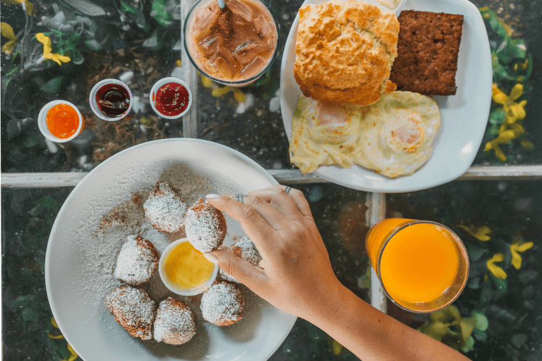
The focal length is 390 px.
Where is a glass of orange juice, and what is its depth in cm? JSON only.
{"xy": [417, 263], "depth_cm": 37.4}
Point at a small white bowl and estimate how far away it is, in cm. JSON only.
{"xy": [176, 287], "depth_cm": 38.6}
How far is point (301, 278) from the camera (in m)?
0.316
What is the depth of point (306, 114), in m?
0.378
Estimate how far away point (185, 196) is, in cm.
39.2
